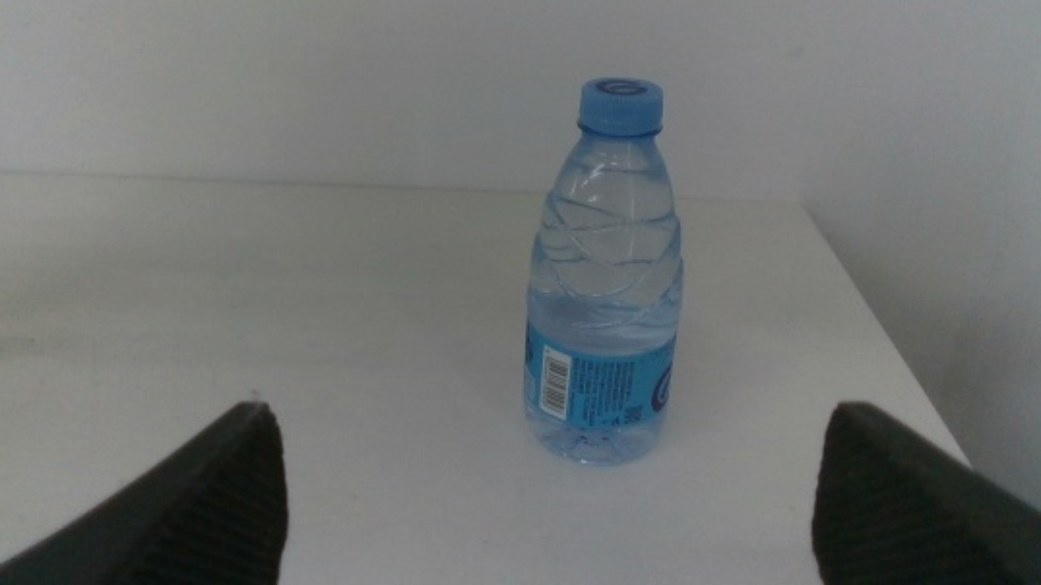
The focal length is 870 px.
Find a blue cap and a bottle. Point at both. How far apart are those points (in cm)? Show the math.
Blue cap: pixel (619, 101), depth ≈ 32.6 cm
Bottle: pixel (607, 246), depth ≈ 34.5 cm
Difference across the image ≈ 5.4 cm
Depth difference = 34.5 − 32.6 = 1.9 cm
Total distance = √(difference across the image² + depth difference²) = √(5.4² + 1.9²) = 5.7 cm
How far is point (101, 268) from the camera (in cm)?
52.7
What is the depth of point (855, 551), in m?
0.107
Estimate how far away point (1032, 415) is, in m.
0.564
